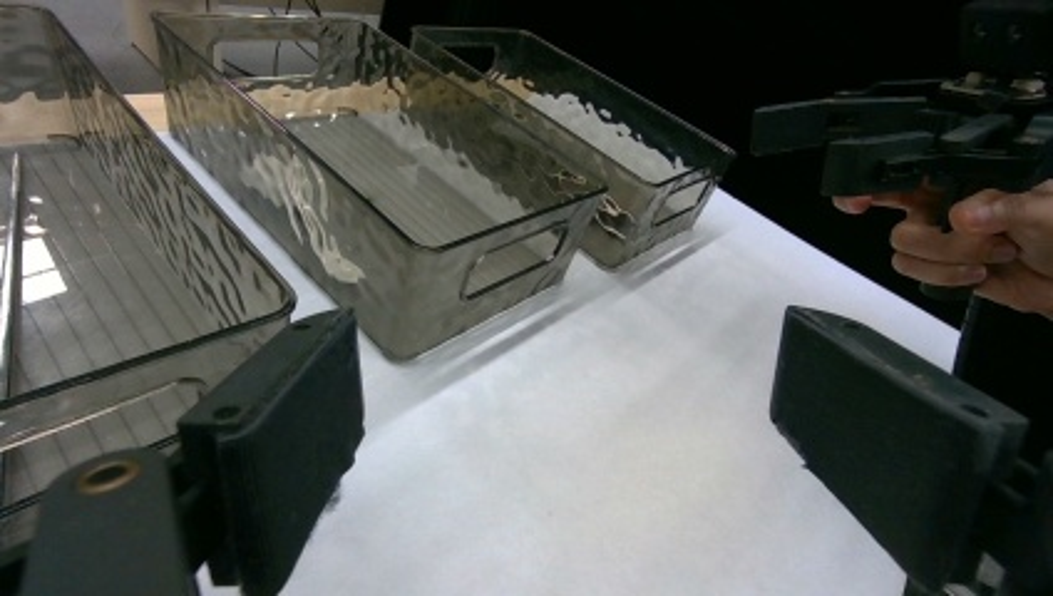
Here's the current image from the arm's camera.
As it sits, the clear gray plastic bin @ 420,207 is 3.0 in tall.
